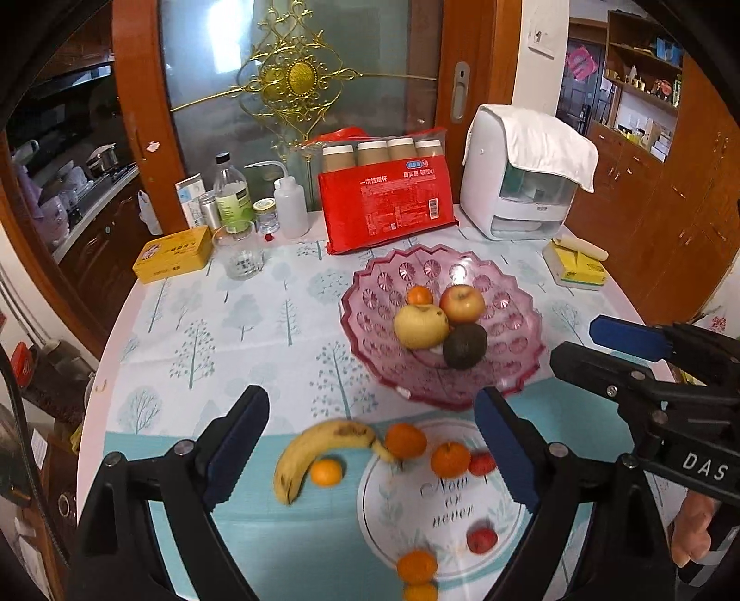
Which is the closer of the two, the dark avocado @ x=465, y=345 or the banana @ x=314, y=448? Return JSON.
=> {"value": "banana"}
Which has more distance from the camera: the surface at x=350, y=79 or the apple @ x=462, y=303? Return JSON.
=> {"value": "surface at x=350, y=79"}
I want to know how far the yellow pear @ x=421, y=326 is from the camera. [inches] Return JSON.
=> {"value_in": 14.0}
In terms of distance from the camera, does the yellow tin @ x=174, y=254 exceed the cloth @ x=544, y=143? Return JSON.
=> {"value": true}
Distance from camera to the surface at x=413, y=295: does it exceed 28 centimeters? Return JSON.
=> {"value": true}
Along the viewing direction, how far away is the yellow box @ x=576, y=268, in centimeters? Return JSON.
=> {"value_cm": 46.0}
